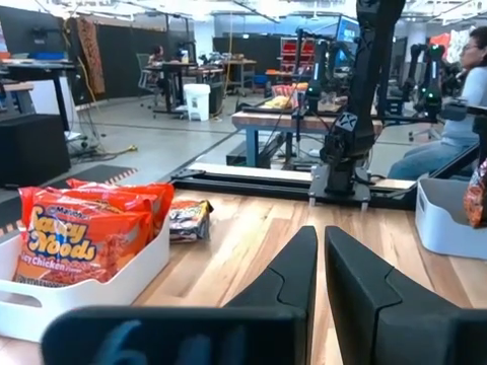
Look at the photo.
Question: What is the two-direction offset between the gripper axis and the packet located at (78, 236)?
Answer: Left 252 mm and down 124 mm.

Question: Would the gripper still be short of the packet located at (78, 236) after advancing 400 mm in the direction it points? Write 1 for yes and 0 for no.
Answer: 0

